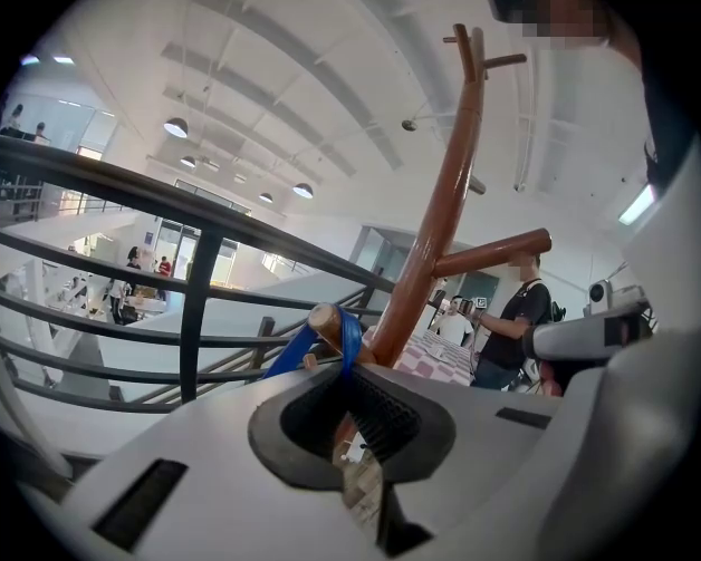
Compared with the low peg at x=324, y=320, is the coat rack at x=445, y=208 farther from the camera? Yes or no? Yes
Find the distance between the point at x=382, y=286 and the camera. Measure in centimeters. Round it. Roughly 104 centimeters
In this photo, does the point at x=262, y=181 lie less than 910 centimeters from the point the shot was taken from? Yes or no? Yes
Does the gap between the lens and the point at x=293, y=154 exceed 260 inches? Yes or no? No
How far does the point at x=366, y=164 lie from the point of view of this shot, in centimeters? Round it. Roughly 367 centimeters
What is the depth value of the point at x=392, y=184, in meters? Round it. Roughly 3.67 meters
